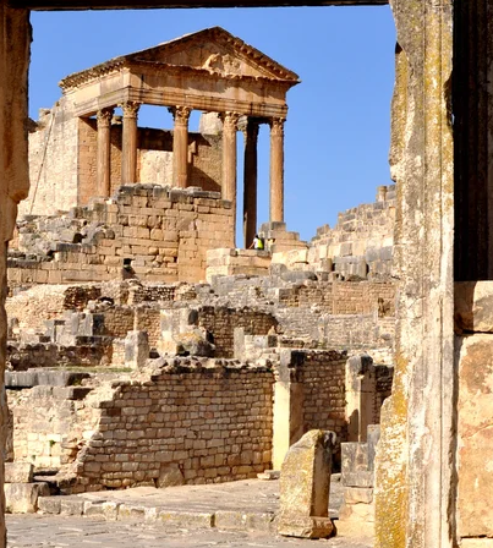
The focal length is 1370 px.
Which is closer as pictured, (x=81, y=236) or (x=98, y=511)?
(x=98, y=511)

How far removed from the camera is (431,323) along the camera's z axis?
7.14 metres

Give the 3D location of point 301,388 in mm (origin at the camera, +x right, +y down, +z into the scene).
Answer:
(765, 1590, 19132)

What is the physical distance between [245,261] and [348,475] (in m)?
21.0

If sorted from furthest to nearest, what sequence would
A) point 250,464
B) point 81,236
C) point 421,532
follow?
point 81,236
point 250,464
point 421,532

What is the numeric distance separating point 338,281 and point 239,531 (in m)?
16.1

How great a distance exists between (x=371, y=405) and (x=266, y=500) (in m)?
5.14

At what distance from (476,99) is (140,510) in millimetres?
7368

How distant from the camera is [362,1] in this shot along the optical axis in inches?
317

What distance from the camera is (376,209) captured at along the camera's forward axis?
114 feet

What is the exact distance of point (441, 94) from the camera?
7226mm

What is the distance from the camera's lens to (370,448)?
13805 millimetres

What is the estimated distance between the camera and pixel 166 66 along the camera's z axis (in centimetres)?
4095

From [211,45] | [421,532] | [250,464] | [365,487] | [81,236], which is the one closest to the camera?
[421,532]

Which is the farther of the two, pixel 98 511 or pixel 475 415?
pixel 98 511

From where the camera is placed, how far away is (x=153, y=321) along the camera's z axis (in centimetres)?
2567

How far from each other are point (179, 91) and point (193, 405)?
24.8 metres

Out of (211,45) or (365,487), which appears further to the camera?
(211,45)

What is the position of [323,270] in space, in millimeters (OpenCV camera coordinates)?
(1715, -68, 30638)

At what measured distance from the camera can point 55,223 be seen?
33592mm

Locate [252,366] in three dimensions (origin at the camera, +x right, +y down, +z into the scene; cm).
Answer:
(8, 127, 1885)

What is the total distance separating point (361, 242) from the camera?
33318mm

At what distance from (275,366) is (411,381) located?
11966 millimetres
